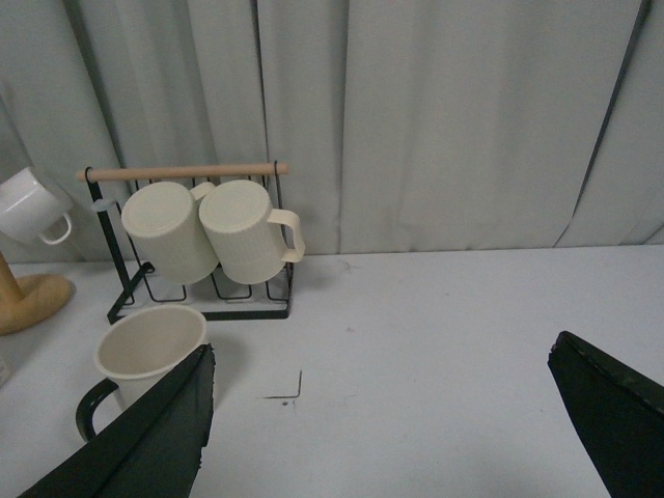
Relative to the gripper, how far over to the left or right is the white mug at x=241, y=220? 10.1 cm to the left.
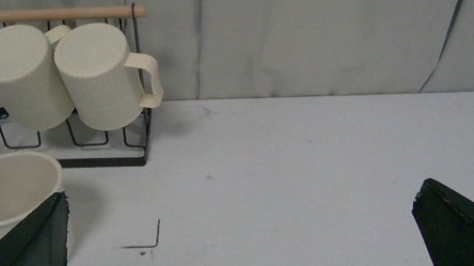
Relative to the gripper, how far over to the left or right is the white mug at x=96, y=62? 10.1 cm to the left.
